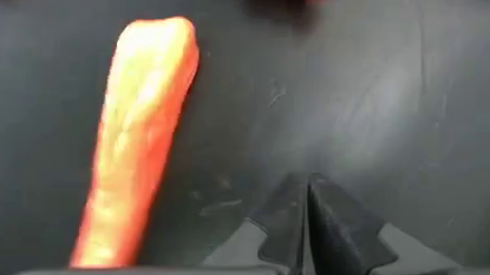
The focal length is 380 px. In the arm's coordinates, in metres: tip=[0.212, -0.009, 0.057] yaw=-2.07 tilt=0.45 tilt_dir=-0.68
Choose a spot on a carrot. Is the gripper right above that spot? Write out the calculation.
Carrot: pixel (136, 130)
Spot straight below the gripper: (283, 176)
Gap right in the picture: about -0.058 m
Gap up in the picture: about 0.019 m
Picture right, in the arm's axes = (cos(yaw), sin(yaw)) = (cos(-2.07), sin(-2.07)) = (-0.479, -0.878)
Picture up, in the arm's axes = (-sin(yaw), cos(yaw)) = (0.878, -0.479)
Move = gap right * picture right + gap up * picture up = -0.058 * (-0.479, -0.878) + 0.019 * (0.878, -0.479) = (0.044, 0.042) m
Target = tip + move = (0.212, -0.009) + (0.044, 0.042) = (0.256, 0.033) m
Distance to move = sqrt(0.044^2 + 0.042^2) = 0.061 m
Lined up (within 0.02 m)? 0.061 >= 0.02, so no
